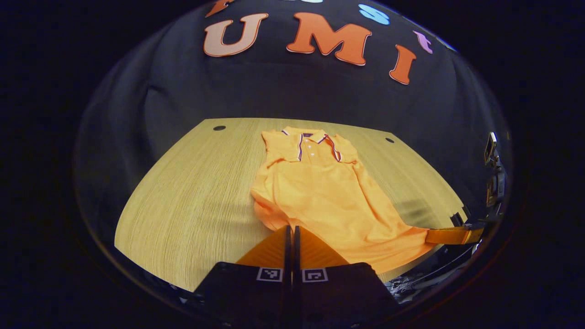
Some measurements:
- 3D distance between the pale wooden table at pixel x=192, y=201 and the orange shirt at pixel x=320, y=192: 28 cm
- 3D distance between the point at x=390, y=189 and the point at x=250, y=169: 38 cm
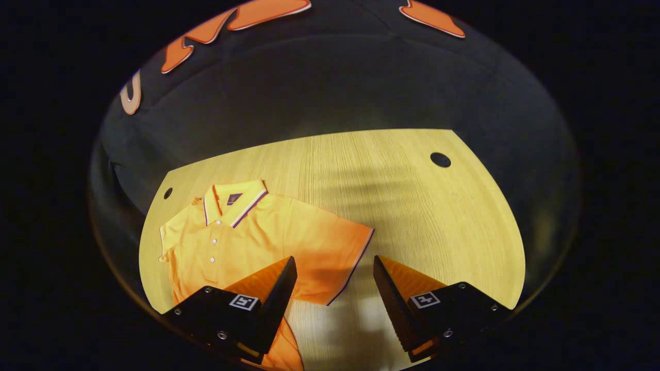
- 3D distance between the point at x=284, y=231 and the wooden table at pixel x=412, y=206: 21 cm
- 3D distance between the point at x=382, y=304 and the point at x=358, y=310: 3 cm
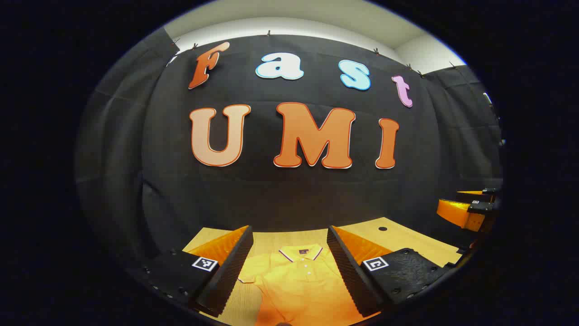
- 3D distance between the black cloth wall at pixel x=289, y=189 and the point at x=322, y=127: 35 cm
- 3D distance between the point at x=188, y=116 and the point at x=403, y=122: 119 cm
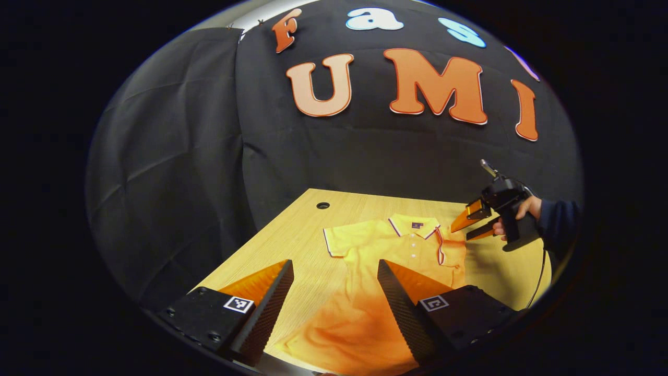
- 3D distance between the shirt at pixel x=365, y=292 and the point at x=434, y=299: 27 cm
- 3D distance between the point at x=197, y=153 and the point at x=199, y=249: 51 cm
